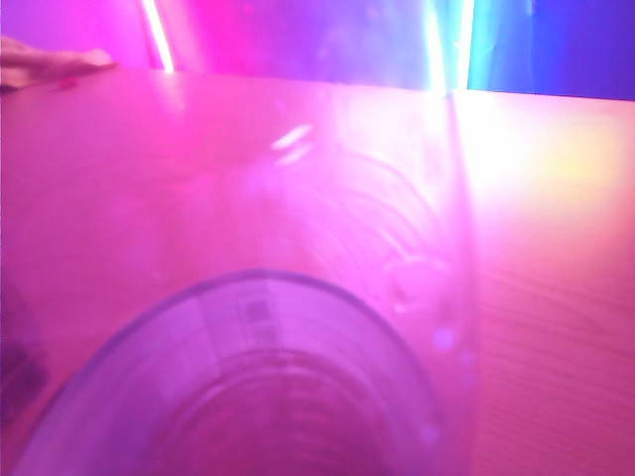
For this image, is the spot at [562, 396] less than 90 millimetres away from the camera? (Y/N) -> N
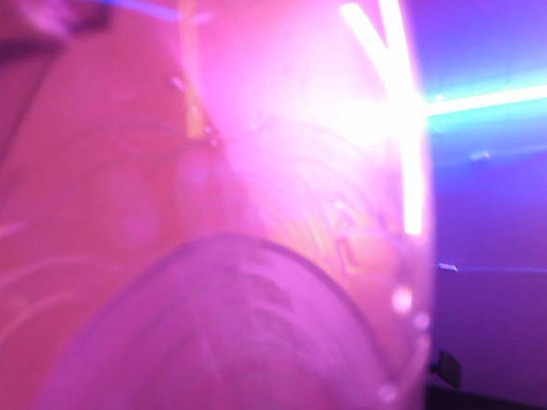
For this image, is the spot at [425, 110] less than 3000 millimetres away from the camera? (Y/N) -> Y
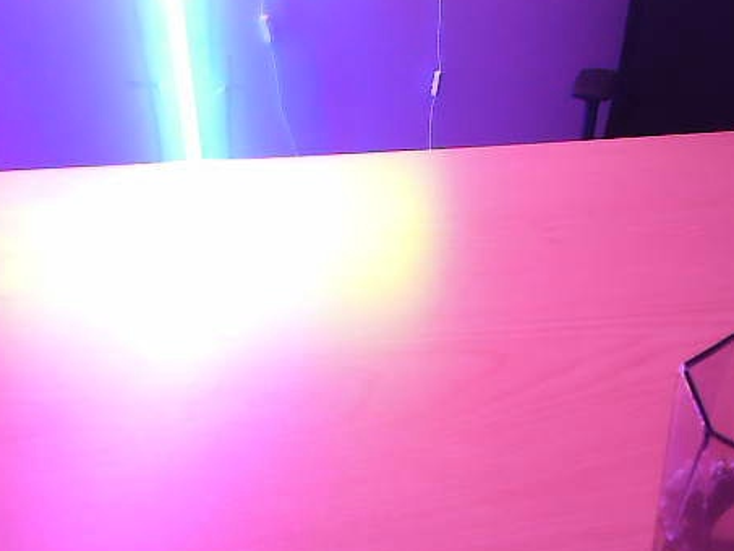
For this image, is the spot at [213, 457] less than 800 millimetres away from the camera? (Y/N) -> Y
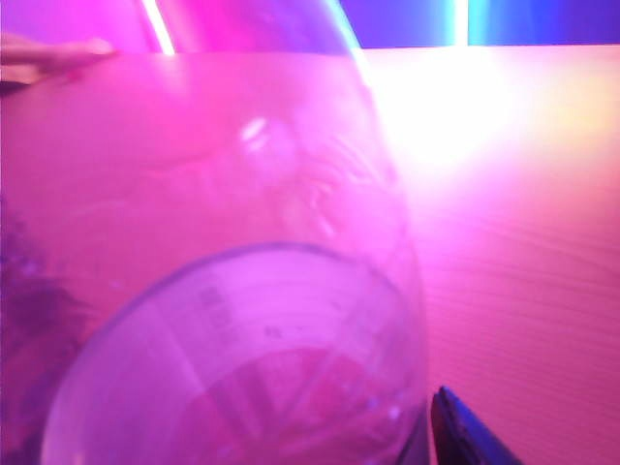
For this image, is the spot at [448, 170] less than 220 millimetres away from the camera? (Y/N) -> N
